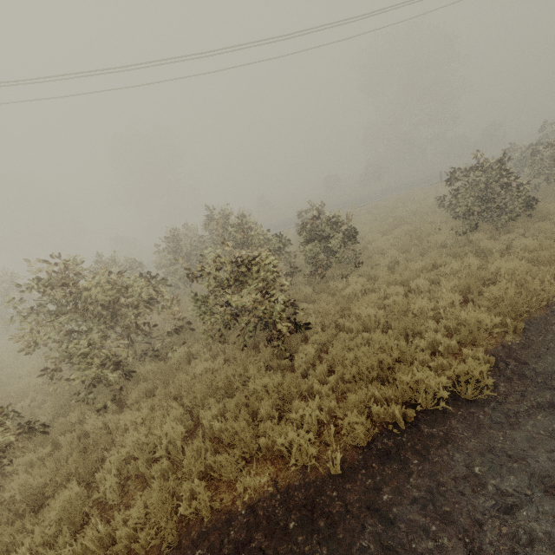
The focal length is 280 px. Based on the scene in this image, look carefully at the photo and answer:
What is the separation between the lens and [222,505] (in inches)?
158

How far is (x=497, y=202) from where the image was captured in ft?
32.5

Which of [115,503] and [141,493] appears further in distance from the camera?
[141,493]

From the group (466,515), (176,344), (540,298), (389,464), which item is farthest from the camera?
(176,344)

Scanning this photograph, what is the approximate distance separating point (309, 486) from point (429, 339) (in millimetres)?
3583

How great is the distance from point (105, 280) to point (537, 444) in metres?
8.24

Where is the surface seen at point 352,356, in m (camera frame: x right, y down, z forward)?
(1.48, 1.57, 5.49)

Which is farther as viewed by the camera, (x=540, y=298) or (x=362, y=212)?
(x=362, y=212)

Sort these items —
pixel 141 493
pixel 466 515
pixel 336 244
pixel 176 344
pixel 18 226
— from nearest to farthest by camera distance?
pixel 466 515 < pixel 141 493 < pixel 176 344 < pixel 336 244 < pixel 18 226

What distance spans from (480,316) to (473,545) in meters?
3.83

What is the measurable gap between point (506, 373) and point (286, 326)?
4.18 m

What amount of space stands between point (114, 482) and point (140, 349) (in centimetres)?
531

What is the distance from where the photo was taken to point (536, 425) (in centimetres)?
389

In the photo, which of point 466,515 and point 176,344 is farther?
point 176,344

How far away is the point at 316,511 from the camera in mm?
3623

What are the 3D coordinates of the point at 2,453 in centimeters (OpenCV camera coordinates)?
(-527, 336, 531)

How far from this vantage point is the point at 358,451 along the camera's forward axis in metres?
4.20

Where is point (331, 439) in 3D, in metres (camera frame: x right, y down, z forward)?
(0.85, 2.54, 4.36)

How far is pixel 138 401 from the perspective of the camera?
252 inches

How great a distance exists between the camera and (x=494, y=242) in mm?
8750

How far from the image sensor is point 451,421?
14.0ft
